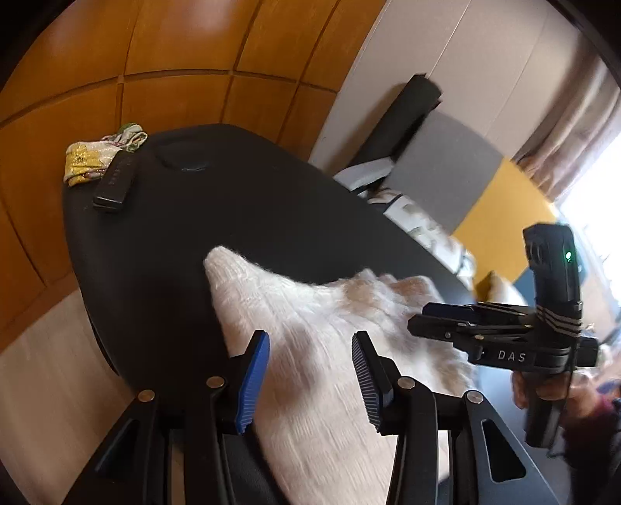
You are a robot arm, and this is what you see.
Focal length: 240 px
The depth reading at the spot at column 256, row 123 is 83.9 centimetres.
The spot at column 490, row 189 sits 72.7 centimetres from the camera.
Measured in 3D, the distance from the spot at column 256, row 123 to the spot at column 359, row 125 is 59.6 centimetres.
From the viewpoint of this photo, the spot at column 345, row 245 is 37.9 centimetres away.
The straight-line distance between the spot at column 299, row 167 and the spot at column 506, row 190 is 86.3 centimetres.
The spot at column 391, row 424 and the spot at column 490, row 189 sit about 104.7 centimetres from each other.
